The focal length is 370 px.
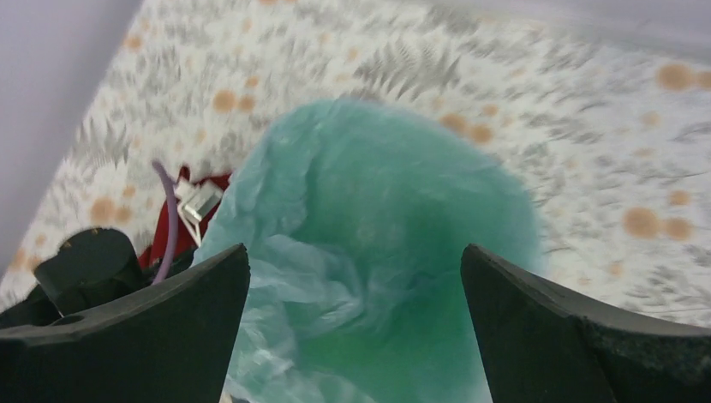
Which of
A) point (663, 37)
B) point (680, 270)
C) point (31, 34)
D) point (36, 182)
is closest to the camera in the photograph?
point (680, 270)

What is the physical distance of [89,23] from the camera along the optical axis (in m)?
0.639

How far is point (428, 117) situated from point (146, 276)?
40.1 centimetres

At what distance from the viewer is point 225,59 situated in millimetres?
609

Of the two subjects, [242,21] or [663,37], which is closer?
[663,37]

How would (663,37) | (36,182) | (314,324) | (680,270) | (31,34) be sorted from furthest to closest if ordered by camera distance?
(36,182), (31,34), (663,37), (680,270), (314,324)

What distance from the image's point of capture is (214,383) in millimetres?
111

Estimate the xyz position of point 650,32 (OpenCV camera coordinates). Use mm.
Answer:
(398, -228, 495)

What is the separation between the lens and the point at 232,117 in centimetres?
58.3

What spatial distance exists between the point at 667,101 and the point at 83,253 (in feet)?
2.224

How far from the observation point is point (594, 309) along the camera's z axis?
3.18 inches

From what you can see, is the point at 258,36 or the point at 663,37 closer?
the point at 663,37

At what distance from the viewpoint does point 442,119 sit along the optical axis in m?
0.523

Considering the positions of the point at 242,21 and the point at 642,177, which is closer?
the point at 642,177

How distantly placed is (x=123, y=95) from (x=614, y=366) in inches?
29.52

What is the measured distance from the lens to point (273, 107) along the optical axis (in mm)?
574

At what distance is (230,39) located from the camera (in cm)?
61.5

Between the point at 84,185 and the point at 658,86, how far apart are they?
0.864 m

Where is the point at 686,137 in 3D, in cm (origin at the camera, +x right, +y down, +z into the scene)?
(41.8, -8.1, 46.2)

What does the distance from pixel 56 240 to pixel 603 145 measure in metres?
0.827

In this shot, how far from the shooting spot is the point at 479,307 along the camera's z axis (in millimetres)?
126

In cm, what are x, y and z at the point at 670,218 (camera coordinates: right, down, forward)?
(38.5, 2.0, 44.6)

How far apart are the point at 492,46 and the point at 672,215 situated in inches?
12.53
